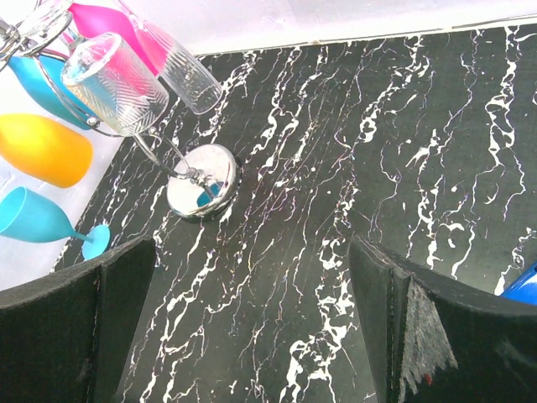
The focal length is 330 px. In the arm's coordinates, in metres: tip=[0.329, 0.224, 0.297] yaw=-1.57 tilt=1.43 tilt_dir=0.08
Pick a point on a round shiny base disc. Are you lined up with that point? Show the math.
Round shiny base disc: at (190, 201)
Spot straight below the gripper: (376, 330)
Offset right in the image ~ -0.260 m
Offset up in the image ~ 0.222 m
Image right, in the arm's axes = (cos(yaw), sin(yaw)) = (cos(-1.57), sin(-1.57)) = (0.001, -1.000)
Image up, in the arm's axes = (-sin(yaw), cos(yaw)) = (1.000, 0.001)
Move = offset right * image right + offset up * image up = -0.260 * (0.001, -1.000) + 0.222 * (1.000, 0.001) = (0.222, 0.260) m
Goal = tip + move = (0.329, 0.224) + (0.222, 0.260) = (0.551, 0.484) m
Length of the move = sqrt(0.222**2 + 0.260**2) = 0.342 m
Lined up (within 0.02 m)? 0.342 >= 0.02, so no
